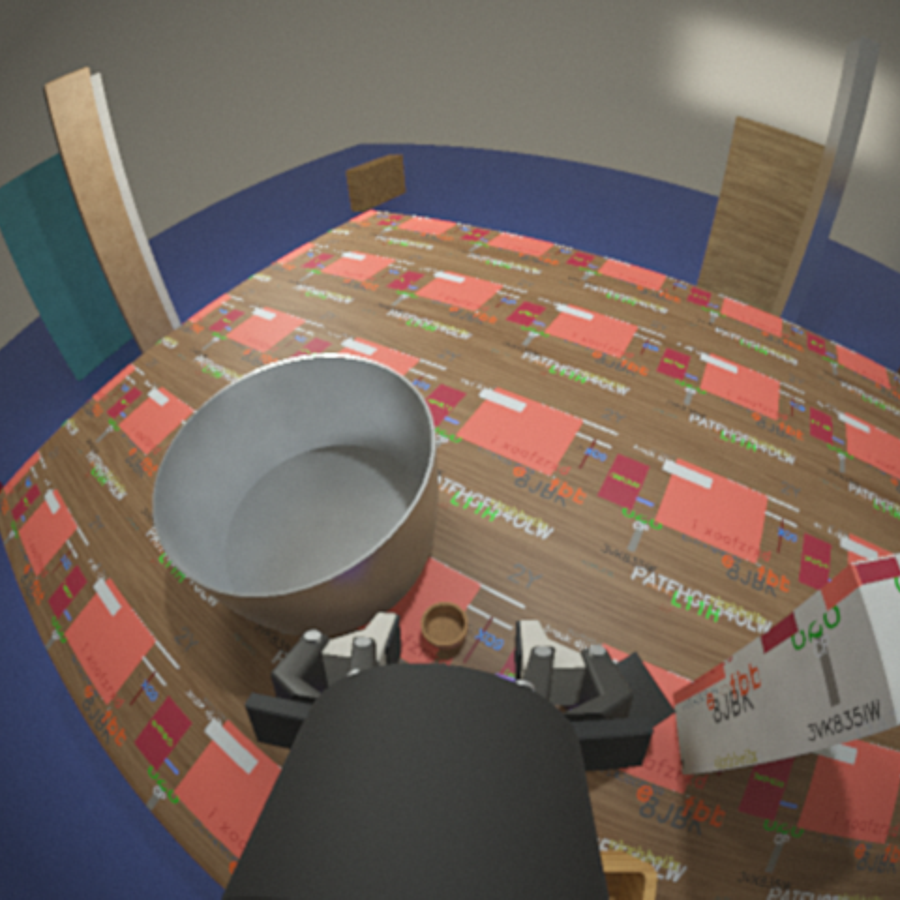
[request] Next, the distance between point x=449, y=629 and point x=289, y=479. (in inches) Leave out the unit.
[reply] 7.5
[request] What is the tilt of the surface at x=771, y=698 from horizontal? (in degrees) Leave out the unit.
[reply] 90
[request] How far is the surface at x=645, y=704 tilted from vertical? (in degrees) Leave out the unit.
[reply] 90
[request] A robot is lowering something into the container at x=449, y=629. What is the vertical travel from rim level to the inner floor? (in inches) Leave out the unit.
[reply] 0.5
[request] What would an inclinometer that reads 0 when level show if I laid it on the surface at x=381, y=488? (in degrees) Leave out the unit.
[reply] 0
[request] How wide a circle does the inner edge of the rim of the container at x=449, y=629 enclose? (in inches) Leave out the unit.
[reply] 1.0
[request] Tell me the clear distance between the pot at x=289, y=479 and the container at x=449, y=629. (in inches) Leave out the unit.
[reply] 0.8
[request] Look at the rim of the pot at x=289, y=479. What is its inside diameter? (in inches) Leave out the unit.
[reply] 7.6
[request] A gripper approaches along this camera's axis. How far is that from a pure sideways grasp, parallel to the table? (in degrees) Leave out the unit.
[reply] 49
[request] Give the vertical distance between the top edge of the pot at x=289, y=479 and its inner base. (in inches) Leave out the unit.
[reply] 3.6
